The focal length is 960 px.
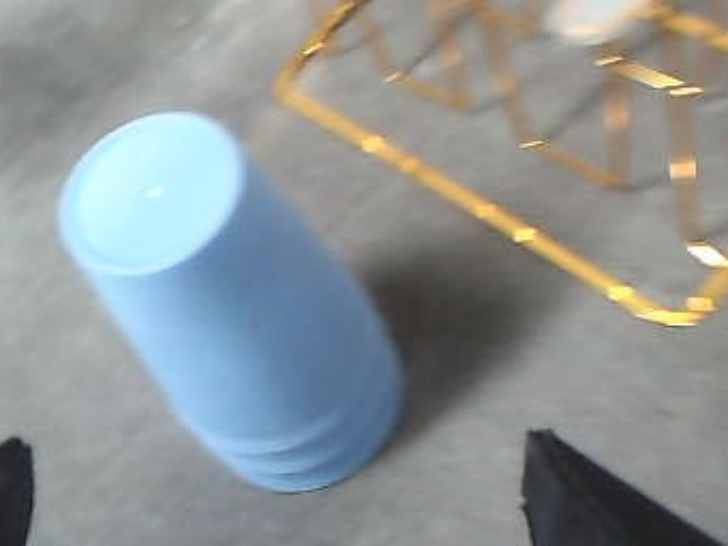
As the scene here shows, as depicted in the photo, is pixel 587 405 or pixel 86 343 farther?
pixel 86 343

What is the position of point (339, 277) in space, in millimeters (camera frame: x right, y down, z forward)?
(-9, 1, 334)

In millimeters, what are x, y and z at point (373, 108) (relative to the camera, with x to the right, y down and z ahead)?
(5, -78, 456)

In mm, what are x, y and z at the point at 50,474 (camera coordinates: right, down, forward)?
(-133, 85, 402)

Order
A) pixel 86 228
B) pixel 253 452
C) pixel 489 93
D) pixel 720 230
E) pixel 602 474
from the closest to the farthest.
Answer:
pixel 602 474, pixel 86 228, pixel 253 452, pixel 720 230, pixel 489 93

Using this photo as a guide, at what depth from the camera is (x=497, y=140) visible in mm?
430

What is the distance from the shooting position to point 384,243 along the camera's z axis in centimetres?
41.8

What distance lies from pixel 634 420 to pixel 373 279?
0.385ft

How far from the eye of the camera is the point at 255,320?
29.2 centimetres

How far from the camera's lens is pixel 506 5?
0.467 m

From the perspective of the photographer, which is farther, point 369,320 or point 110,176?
point 369,320

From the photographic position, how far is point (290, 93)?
473 mm

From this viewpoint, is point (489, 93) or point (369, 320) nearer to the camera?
point (369, 320)

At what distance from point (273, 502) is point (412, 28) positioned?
24.0 cm

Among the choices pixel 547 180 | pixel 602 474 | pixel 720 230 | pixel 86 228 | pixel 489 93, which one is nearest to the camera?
pixel 602 474

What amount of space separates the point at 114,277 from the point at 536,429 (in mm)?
174

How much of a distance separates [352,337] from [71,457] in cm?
14.5

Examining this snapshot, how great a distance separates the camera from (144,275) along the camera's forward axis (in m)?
0.262

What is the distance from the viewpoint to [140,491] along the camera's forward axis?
388mm

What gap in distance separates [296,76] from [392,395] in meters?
0.185

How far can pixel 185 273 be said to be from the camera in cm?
26.3

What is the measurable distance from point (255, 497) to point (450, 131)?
0.183 meters

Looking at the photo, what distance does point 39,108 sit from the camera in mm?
515
